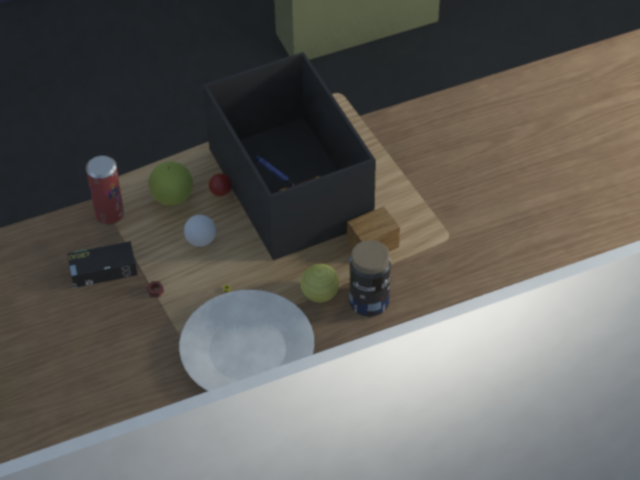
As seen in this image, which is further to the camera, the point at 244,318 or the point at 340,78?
the point at 340,78

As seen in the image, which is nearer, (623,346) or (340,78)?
(623,346)

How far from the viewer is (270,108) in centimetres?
280.9

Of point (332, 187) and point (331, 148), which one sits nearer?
point (332, 187)

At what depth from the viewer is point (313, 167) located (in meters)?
2.788

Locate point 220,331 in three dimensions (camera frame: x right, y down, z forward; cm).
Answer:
(-17.0, 15.6, 254.8)

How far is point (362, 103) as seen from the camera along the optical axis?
3887 mm

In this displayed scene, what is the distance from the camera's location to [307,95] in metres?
2.796

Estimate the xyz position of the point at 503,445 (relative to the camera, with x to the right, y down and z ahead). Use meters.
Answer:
(0.314, 0.351, 2.553)

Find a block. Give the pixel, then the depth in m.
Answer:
(374, 229), 2.622 m

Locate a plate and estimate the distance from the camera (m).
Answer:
(243, 337), 2.539 m

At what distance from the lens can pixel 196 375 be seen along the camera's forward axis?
2473 mm

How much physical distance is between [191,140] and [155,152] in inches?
3.86

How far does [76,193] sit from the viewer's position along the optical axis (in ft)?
12.135

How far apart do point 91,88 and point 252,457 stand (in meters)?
1.898

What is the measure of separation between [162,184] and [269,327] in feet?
1.125

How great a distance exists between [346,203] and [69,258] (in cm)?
49.5

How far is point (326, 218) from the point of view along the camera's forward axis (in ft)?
8.627

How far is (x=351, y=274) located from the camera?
2.505m
